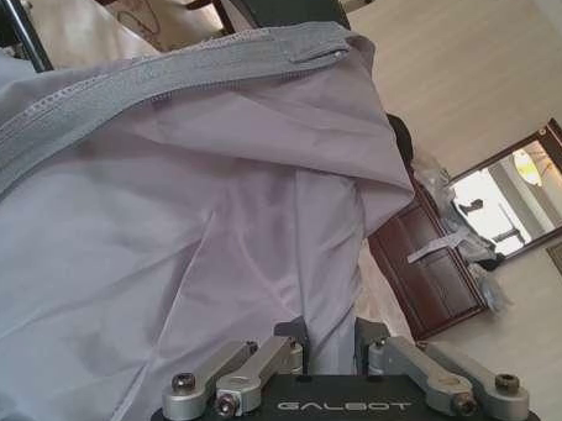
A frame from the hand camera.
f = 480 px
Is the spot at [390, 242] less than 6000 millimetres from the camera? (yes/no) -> Yes.
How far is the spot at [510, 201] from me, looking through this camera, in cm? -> Around 331.4 centimetres.
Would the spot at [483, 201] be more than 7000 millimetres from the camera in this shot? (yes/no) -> No.
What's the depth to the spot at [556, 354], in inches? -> Around 120.1 inches.
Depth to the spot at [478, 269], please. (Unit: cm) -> Around 298.5 centimetres.
